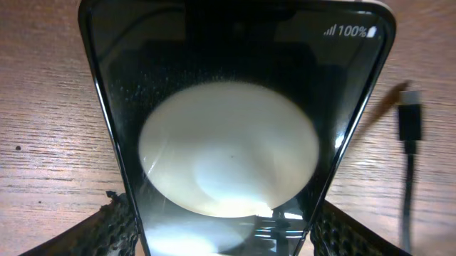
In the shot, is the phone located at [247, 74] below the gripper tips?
no
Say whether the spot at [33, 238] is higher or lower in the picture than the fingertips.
lower
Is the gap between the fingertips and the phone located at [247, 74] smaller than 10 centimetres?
yes
